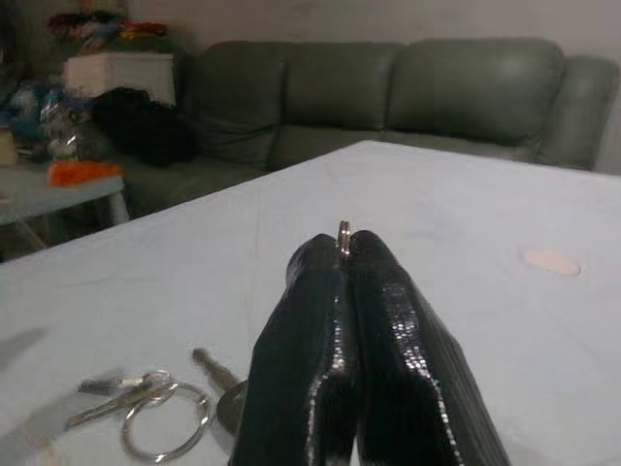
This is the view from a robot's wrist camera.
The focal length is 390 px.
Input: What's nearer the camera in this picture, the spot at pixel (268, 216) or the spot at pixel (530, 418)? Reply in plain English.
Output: Should be the spot at pixel (530, 418).
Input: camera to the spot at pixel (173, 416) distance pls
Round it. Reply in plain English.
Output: Somewhere near 20 cm.
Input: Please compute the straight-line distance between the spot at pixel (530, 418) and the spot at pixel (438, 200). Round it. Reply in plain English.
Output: About 33 cm.
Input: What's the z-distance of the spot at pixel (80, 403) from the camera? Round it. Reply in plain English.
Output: The depth is 21 cm.
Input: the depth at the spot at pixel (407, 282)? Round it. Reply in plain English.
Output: Approximately 7 cm.
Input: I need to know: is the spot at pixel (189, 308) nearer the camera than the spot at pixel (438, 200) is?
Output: Yes.
